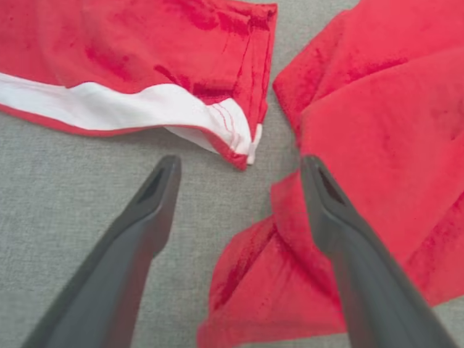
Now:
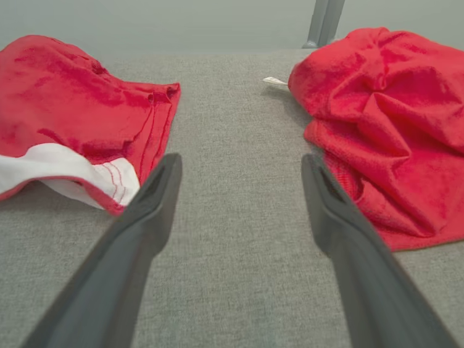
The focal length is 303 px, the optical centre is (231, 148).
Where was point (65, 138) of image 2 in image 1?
[175, 74]
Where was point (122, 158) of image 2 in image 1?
[230, 99]
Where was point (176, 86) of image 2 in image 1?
[274, 8]
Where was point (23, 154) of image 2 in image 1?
[138, 92]
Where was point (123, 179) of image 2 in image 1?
[234, 124]
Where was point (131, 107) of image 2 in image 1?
[227, 32]
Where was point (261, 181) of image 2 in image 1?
hidden
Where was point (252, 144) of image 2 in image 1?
hidden
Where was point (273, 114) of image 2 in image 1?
hidden
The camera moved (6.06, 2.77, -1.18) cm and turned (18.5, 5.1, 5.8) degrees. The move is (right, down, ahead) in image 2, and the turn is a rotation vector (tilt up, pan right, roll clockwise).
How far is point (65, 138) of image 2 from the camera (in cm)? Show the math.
Same point in image 1: (175, 74)
Lens distortion: small
Corrected for the turn = (175, 74) rotated by (-18.5, -5.1, -5.8) degrees = (146, 180)
Shift in x = 146 − 65 = 81 px
Pixels from centre = 146 − 231 = -85 px
Depth = (focal length × move right − pixels from centre × move ahead) / shift = (303 × 6.06 − (-85) × (-1.18)) / 81 = (1836.18 − 100.3) / 81 = 1735.88 / 81 = 21.4 cm
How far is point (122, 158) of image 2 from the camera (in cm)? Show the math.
Same point in image 1: (230, 99)
Lens distortion: small
Corrected for the turn = (230, 99) rotated by (-18.5, -5.1, -5.8) degrees = (203, 199)
Shift in x = 203 − 122 = 81 px
Pixels from centre = 203 − 231 = -28 px
Depth = (focal length × move right − pixels from centre × move ahead) / shift = (303 × 6.06 − (-28) × (-1.18)) / 81 = (1836.18 − 33.04) / 81 = 1803.14 / 81 = 22.3 cm
